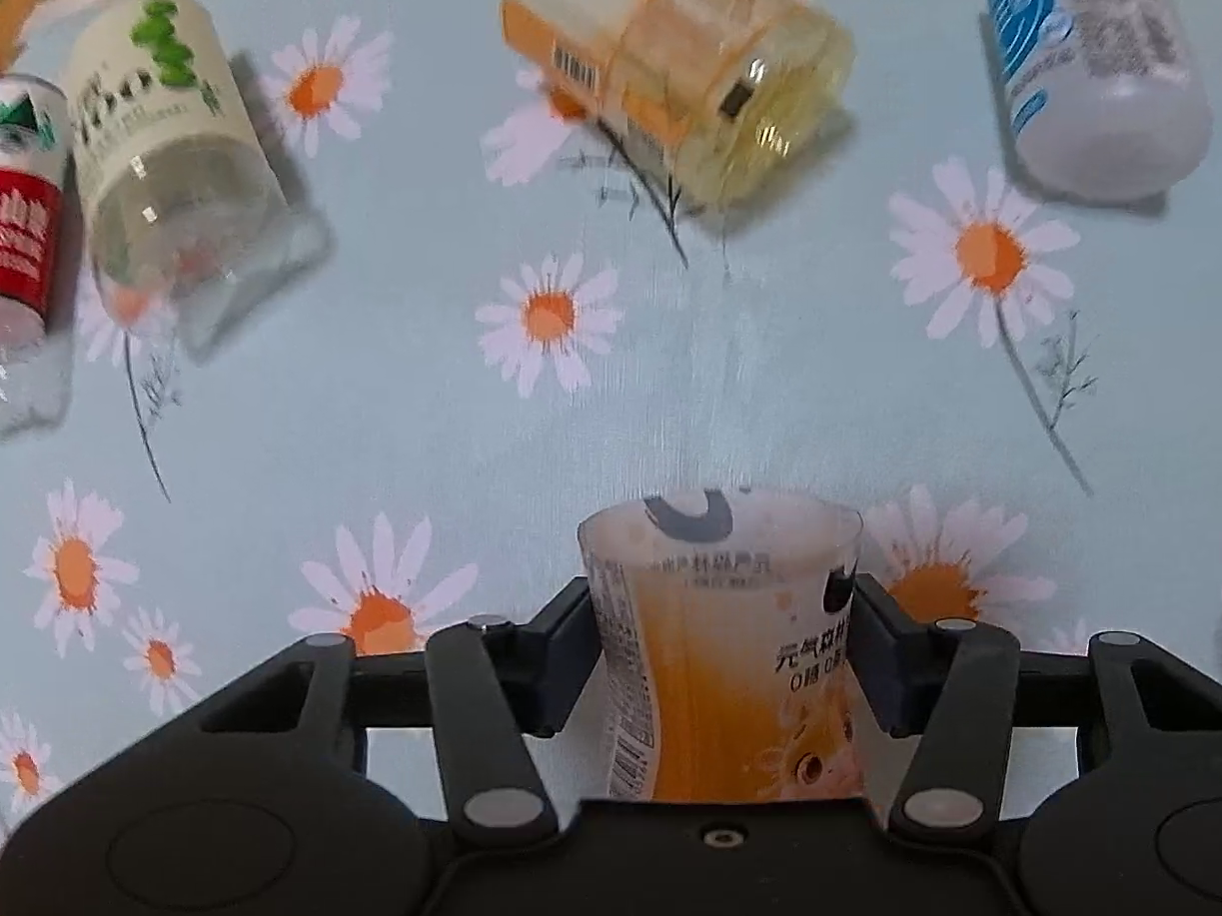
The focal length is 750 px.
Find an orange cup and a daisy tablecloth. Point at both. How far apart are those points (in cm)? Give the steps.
Orange cup: pixel (730, 652), depth ≈ 12.1 cm
Daisy tablecloth: pixel (740, 383), depth ≈ 19.8 cm
Difference across the image ≈ 4.9 cm
Depth difference = 19.8 − 12.1 = 7.7 cm
Distance = √(difference across the image² + depth difference²) = √(4.9² + 7.7²) = 9.1 cm
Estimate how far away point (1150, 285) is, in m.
0.21
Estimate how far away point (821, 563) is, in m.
0.13
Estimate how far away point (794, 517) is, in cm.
13.9
